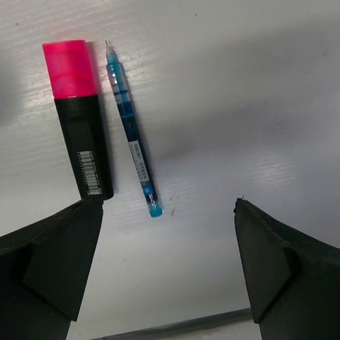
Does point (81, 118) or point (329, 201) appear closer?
point (81, 118)

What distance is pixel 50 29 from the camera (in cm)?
17.5

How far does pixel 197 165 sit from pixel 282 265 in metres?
0.128

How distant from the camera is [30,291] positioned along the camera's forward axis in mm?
81

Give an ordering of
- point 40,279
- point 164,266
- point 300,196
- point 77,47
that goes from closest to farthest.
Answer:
point 40,279 → point 77,47 → point 300,196 → point 164,266

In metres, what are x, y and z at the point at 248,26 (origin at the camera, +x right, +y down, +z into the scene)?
(0.049, -0.091, 0.173)

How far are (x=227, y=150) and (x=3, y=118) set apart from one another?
0.156 meters

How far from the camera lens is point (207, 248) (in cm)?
22.3

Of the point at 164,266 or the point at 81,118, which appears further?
the point at 164,266

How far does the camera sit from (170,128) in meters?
0.193

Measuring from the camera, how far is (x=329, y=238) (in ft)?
0.723

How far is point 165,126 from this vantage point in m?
0.193

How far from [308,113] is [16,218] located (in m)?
0.229

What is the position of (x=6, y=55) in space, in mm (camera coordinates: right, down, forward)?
(-104, -73, 180)

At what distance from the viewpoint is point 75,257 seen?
0.377 ft

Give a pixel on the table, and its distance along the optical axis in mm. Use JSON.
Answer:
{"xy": [292, 85], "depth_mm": 184}

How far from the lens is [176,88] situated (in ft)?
0.607

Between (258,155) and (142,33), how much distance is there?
113 mm
